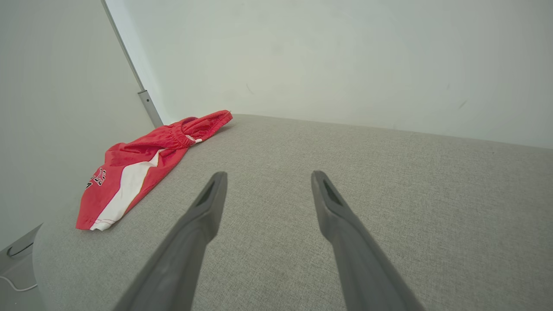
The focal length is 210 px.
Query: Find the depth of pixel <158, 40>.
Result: The depth of pixel <158, 40> is 824 mm.
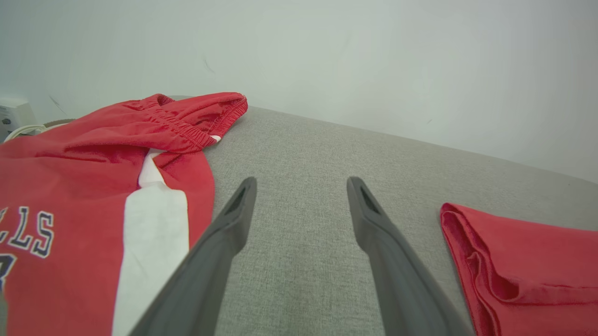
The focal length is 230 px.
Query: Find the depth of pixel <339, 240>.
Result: The depth of pixel <339, 240> is 178 mm.
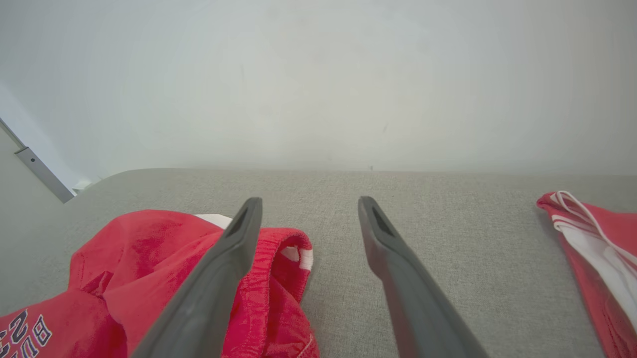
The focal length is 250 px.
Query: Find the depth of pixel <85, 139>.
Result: The depth of pixel <85, 139> is 716 mm.
